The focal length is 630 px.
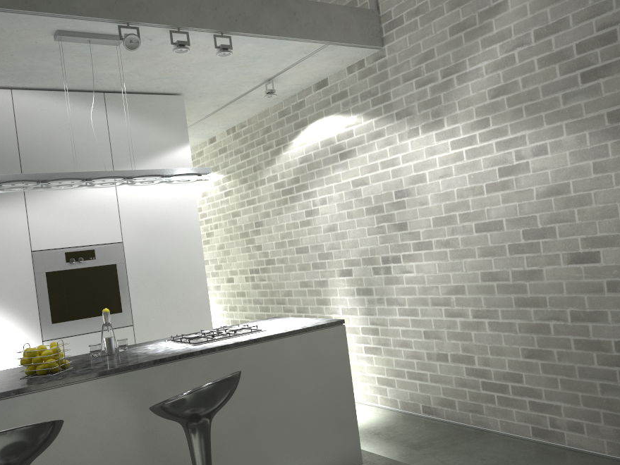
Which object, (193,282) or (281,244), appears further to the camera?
(281,244)

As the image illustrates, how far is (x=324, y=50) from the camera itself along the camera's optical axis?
493cm

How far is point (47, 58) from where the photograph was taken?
440cm

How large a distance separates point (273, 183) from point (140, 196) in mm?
1679

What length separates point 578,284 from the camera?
3.75 meters

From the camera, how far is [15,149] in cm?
489

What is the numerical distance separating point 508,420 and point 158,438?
239cm

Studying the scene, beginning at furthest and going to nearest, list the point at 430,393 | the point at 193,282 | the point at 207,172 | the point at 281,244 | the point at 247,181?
1. the point at 247,181
2. the point at 281,244
3. the point at 193,282
4. the point at 430,393
5. the point at 207,172

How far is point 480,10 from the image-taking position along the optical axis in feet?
13.7

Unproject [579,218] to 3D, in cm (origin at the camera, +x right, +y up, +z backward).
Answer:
(162, 8, -371)

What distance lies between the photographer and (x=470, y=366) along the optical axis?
4.54 metres

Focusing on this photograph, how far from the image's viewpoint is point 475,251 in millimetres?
4411

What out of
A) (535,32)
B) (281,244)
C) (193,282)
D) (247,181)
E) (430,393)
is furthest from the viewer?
(247,181)

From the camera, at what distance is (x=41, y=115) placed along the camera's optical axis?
5.01 m

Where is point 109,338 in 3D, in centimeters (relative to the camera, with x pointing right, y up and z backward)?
(-121, -64, -382)

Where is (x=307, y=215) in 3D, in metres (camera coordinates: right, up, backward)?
(-0.02, 0.17, -6.17)

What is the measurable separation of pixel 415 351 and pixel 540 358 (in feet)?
3.99

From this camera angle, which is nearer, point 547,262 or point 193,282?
point 547,262

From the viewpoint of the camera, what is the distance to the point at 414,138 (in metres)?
4.82

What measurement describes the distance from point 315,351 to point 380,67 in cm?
244

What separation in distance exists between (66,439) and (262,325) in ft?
5.07

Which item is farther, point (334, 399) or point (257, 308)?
point (257, 308)

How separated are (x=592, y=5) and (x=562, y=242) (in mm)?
1382
